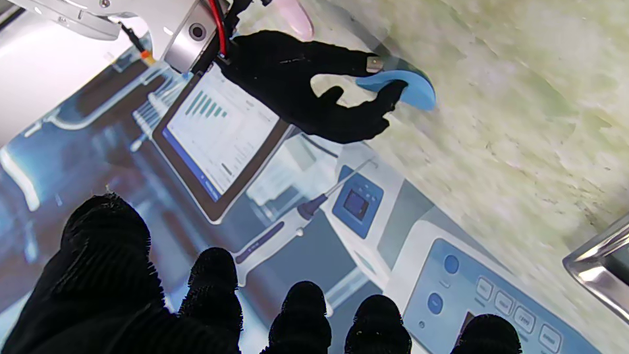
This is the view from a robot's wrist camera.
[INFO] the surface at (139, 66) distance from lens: 112.8 cm
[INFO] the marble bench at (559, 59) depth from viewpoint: 19.8 cm
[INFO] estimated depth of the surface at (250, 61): 31.3 cm
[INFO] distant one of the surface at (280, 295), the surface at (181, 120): the surface at (181, 120)
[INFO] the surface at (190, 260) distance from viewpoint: 77.1 cm
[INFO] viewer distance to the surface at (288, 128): 86.0 cm
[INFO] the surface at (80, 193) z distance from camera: 96.1 cm
